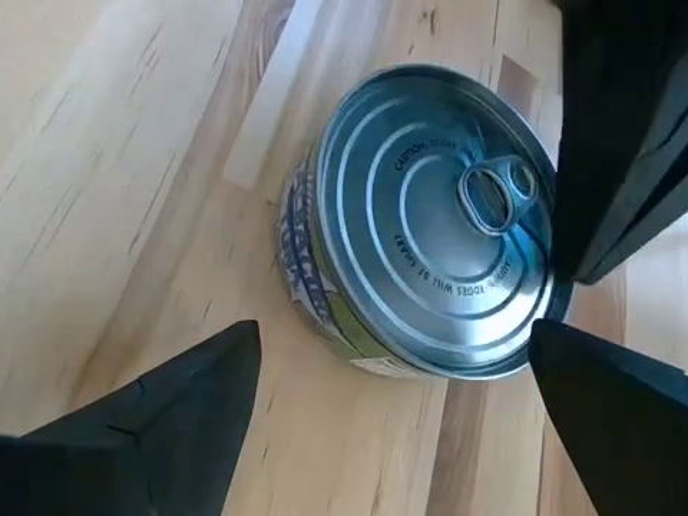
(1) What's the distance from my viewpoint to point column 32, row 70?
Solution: 11.4 cm
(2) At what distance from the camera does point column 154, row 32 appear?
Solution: 13.0 cm
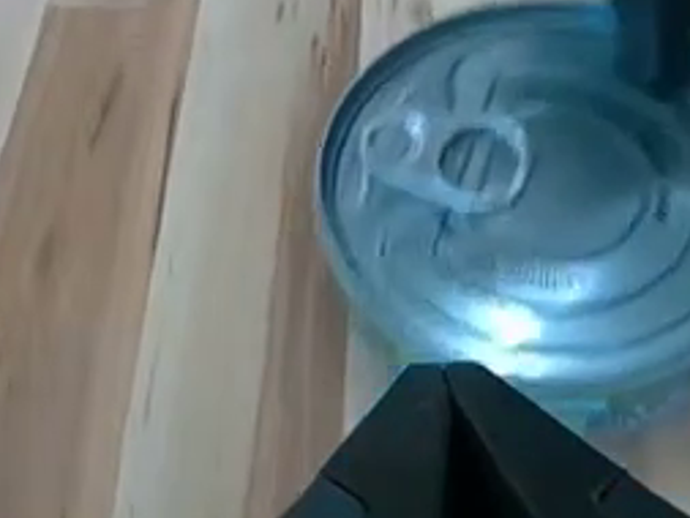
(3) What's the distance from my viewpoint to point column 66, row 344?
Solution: 18.9 cm
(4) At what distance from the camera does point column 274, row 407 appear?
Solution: 17.6 cm
